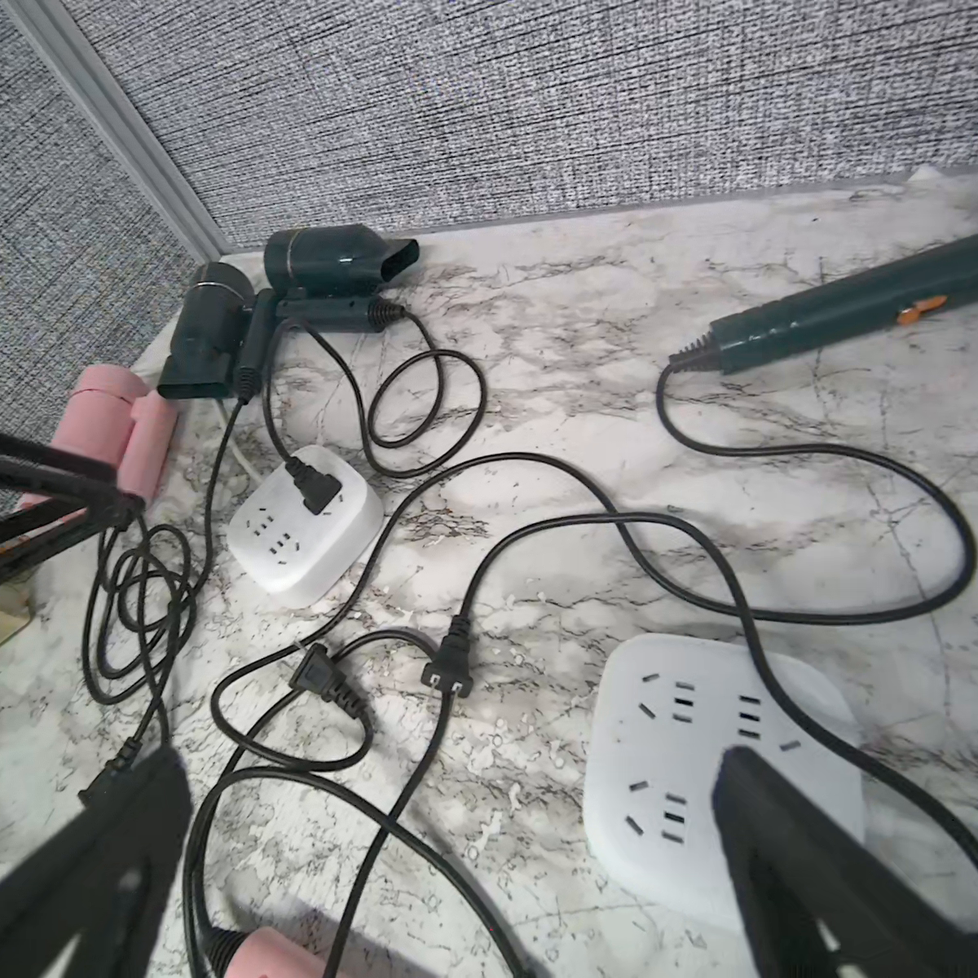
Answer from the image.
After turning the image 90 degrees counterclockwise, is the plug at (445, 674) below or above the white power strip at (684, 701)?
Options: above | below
below
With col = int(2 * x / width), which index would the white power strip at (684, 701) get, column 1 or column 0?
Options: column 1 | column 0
column 1
